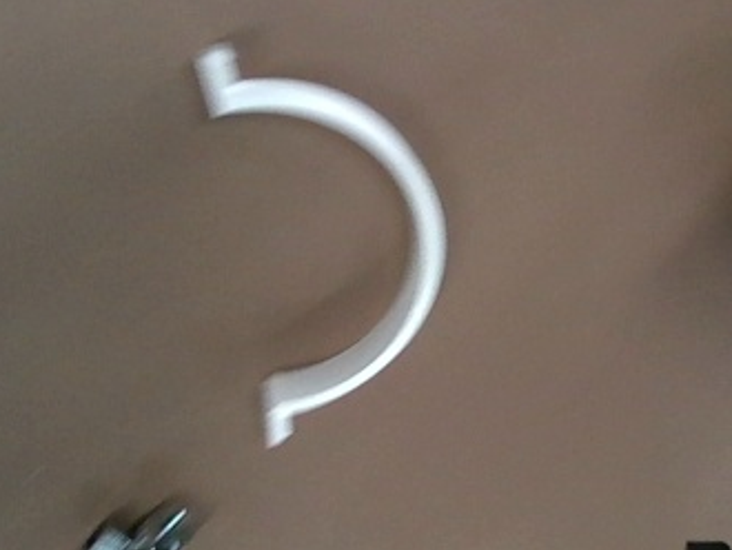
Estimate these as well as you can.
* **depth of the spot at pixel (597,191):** 44.1cm
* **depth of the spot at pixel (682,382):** 49.8cm
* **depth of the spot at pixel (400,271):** 44.3cm
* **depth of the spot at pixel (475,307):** 45.7cm
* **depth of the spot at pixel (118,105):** 39.3cm
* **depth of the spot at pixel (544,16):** 40.2cm
